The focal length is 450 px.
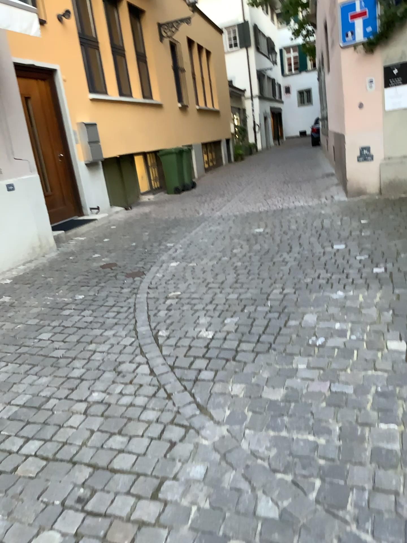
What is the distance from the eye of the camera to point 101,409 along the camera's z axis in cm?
236

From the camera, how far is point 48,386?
264 centimetres

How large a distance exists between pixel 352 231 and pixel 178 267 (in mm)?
1926

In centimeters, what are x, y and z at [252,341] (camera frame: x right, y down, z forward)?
(32, 48, 287)

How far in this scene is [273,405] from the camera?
2.22 m

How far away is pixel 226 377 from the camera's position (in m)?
2.52

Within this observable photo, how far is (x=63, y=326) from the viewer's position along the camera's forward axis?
3.49m

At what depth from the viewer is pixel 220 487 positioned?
1756 mm

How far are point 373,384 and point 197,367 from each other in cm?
98

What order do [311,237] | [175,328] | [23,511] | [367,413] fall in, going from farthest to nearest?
[311,237] → [175,328] → [367,413] → [23,511]

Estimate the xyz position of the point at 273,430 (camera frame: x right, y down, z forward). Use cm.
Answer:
(32, 75, 204)

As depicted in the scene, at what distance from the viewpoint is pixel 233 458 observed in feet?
6.25

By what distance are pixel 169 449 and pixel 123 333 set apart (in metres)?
1.37

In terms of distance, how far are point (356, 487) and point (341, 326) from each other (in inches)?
51.8

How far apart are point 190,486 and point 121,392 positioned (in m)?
0.84

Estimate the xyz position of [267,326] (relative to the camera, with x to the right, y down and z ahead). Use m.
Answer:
(0.43, 0.41, 3.04)

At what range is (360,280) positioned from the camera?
3541 millimetres

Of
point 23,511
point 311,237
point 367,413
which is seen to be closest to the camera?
point 23,511

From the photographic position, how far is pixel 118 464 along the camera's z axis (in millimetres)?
1941

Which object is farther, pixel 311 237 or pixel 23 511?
pixel 311 237

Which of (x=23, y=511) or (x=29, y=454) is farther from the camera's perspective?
(x=29, y=454)

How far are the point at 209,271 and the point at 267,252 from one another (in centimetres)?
71

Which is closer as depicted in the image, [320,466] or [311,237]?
[320,466]
